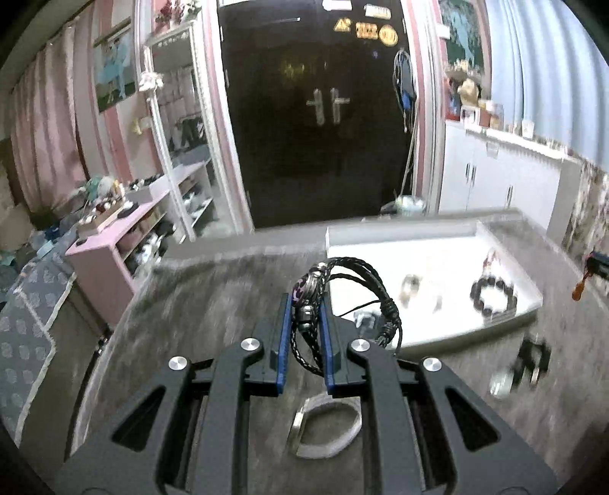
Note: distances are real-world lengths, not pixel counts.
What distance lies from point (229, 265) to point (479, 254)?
18.85 inches

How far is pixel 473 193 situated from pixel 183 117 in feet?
6.68

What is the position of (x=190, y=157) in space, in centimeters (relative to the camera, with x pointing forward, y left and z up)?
(171.6, 95.1, 71.8)

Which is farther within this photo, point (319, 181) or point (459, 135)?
point (319, 181)

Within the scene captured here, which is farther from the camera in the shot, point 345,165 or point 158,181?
point 345,165

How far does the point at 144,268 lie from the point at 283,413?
1.34 metres

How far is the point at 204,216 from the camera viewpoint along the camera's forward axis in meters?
2.13

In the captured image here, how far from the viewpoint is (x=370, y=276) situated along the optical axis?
133 millimetres

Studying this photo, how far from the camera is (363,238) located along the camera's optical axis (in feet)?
1.41

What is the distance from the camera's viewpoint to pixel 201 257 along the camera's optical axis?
438 mm

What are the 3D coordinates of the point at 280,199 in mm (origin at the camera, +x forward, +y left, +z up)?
(1925, 194, 361)

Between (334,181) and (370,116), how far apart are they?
0.61m

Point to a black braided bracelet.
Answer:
(343, 301)

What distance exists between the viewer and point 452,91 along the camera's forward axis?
1.14 metres

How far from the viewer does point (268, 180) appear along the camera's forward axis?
1831 mm

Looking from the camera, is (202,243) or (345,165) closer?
(202,243)

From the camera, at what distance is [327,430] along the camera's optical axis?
178mm

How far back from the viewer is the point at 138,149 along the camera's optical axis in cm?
126.9
